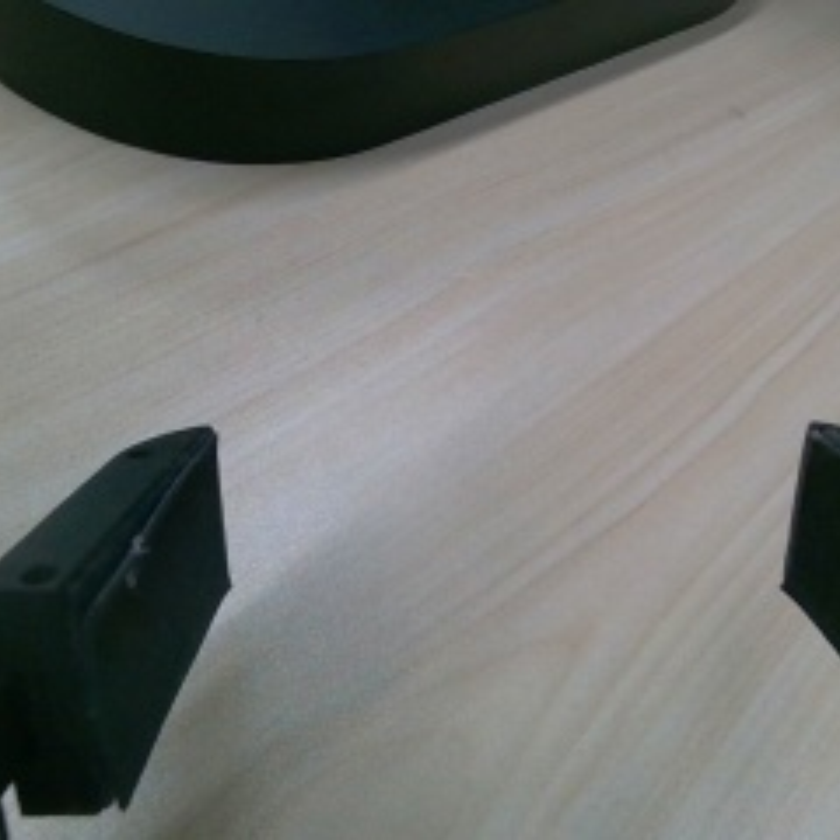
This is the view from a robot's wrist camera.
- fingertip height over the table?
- 3.8 centimeters
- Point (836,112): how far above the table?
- 0.0 centimeters
